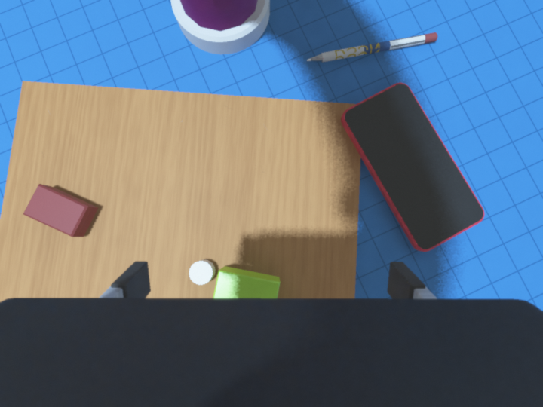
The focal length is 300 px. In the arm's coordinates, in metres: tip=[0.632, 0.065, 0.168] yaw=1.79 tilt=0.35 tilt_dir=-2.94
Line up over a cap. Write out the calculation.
Cap: at (202, 272)
Where the gripper would land: (269, 255)
Offset right in the picture ≈ -0.057 m
Offset up in the picture ≈ -0.013 m
Picture right, in the arm's axes = (cos(yaw), sin(yaw)) = (cos(1.79), sin(1.79)) = (-0.217, 0.976)
Picture up, in the arm's axes = (-sin(yaw), cos(yaw)) = (-0.976, -0.217)
Move = offset right × picture right + offset up × picture up = -0.057 × (-0.217, 0.976) + (-0.013) × (-0.976, -0.217) = (0.025, -0.053) m
Goal = tip + move = (0.632, 0.065) + (0.025, -0.053) = (0.657, 0.012) m
Length of the move = √(0.025² + (-0.053)²) = 0.059 m
Lined up already (within 0.02 m)? 0.059 ≥ 0.02, so no
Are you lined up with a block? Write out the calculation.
Block: at (60, 211)
Where the gripper would land: (269, 255)
Offset right in the picture ≈ -0.176 m
Offset up in the picture ≈ 0.038 m
Picture right, in the arm's axes = (cos(yaw), sin(yaw)) = (cos(1.79), sin(1.79)) = (-0.217, 0.976)
Picture up, in the arm's axes = (-sin(yaw), cos(yaw)) = (-0.976, -0.217)
Move = offset right × picture right + offset up × picture up = -0.176 × (-0.217, 0.976) + 0.038 × (-0.976, -0.217) = (0.001, -0.180) m
Goal = tip + move = (0.632, 0.065) + (0.001, -0.180) = (0.633, -0.115) m
Length of the move = √(0.001² + (-0.180)²) = 0.180 m
Lined up (within 0.02 m)? 0.180 ≥ 0.02, so no
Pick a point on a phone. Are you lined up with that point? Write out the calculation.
Phone: at (412, 167)
Where the gripper would land: (269, 255)
Offset right in the picture ≈ 0.125 m
Offset up in the picture ≈ 0.080 m
Picture right, in the arm's axes = (cos(yaw), sin(yaw)) = (cos(1.79), sin(1.79)) = (-0.217, 0.976)
Picture up, in the arm's axes = (-sin(yaw), cos(yaw)) = (-0.976, -0.217)
Move = offset right × picture right + offset up × picture up = 0.125 × (-0.217, 0.976) + 0.080 × (-0.976, -0.217) = (-0.105, 0.105) m
Goal = tip + move = (0.632, 0.065) + (-0.105, 0.105) = (0.527, 0.170) m
Length of the move = √((-0.105)² + 0.105²) = 0.148 m
Lined up (within 0.02 m)? 0.148 ≥ 0.02, so no
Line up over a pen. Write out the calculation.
Pen: at (375, 47)
Where the gripper would land: (269, 255)
Offset right in the picture ≈ 0.096 m
Offset up in the picture ≈ 0.193 m
Picture right, in the arm's axes = (cos(yaw), sin(yaw)) = (cos(1.79), sin(1.79)) = (-0.217, 0.976)
Picture up, in the arm's axes = (-sin(yaw), cos(yaw)) = (-0.976, -0.217)
Move = offset right × picture right + offset up × picture up = 0.096 × (-0.217, 0.976) + 0.193 × (-0.976, -0.217) = (-0.209, 0.052) m
Goal = tip + move = (0.632, 0.065) + (-0.209, 0.052) = (0.423, 0.117) m
Length of the move = √((-0.209)² + 0.052²) = 0.215 m
Lined up already (within 0.02 m)? 0.215 ≥ 0.02, so no
